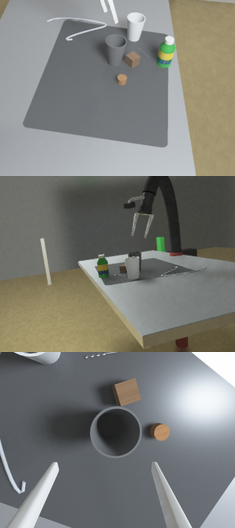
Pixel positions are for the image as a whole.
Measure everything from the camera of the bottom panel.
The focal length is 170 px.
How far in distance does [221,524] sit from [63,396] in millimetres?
471

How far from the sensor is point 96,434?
0.263 metres

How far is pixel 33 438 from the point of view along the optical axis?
0.295m

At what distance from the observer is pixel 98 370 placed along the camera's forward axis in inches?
11.37

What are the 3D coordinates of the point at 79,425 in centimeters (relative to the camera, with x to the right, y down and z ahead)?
(-6.9, -2.7, 30.3)

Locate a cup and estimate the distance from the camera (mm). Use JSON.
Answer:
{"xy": [116, 432], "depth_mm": 314}

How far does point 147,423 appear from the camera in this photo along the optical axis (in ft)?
1.068

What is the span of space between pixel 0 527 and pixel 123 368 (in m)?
0.376

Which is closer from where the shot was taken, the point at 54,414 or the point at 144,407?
the point at 54,414

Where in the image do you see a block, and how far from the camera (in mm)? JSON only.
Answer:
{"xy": [126, 392], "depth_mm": 270}

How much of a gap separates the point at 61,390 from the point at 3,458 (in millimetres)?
153

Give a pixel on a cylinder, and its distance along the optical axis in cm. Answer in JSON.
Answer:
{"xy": [159, 431], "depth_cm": 31.1}

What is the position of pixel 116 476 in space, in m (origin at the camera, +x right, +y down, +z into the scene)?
(-0.003, 0.074, 0.338)

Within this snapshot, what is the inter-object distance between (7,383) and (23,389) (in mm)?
24

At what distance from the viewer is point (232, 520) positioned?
42.0 cm

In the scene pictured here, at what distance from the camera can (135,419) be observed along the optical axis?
0.228 m

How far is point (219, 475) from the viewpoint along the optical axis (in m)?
0.382

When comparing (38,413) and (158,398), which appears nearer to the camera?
(38,413)

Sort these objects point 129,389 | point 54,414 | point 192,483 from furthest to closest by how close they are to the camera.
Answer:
point 192,483 → point 54,414 → point 129,389

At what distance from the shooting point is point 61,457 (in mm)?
311
